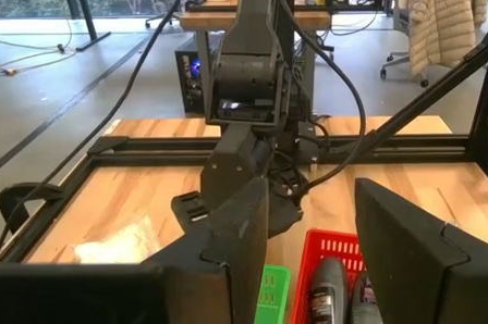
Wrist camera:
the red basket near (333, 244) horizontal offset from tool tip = right 51 mm
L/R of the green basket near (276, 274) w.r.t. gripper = left
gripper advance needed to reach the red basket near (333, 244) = 273 mm
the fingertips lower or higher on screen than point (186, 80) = lower
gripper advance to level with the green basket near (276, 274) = 221 mm
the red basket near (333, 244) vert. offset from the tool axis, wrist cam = down 230 mm
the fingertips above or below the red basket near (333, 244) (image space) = above
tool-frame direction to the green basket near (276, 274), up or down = down
